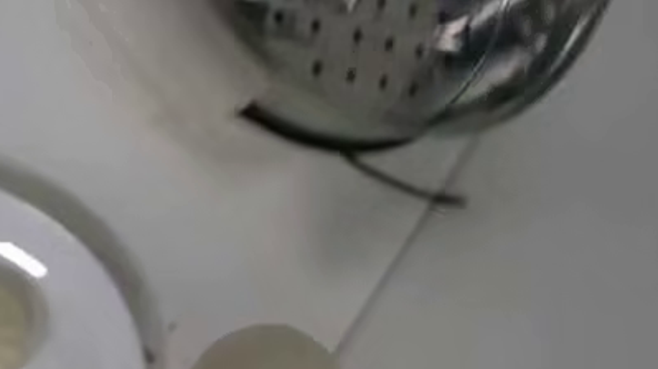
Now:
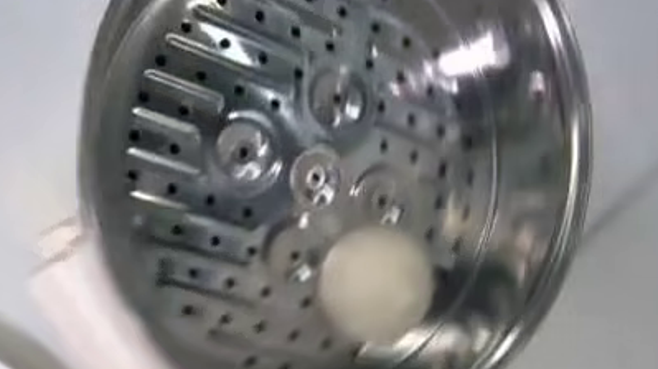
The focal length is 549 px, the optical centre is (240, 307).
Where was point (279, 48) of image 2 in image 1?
out of view
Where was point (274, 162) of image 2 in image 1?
out of view
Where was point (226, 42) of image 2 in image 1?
out of view
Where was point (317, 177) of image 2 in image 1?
out of view
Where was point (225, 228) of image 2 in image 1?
out of view
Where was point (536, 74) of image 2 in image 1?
out of view
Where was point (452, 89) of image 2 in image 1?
out of view
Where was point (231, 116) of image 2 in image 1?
out of view
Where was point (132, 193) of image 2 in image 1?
out of view
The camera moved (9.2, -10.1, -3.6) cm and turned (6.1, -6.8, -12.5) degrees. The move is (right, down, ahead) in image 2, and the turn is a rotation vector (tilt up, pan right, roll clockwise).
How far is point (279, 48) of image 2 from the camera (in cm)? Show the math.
In image 1: out of view, so can't triangulate
Estimated depth: about 33.2 cm
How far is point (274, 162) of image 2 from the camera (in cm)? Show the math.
In image 1: out of view, so can't triangulate
Estimated depth: about 34.1 cm
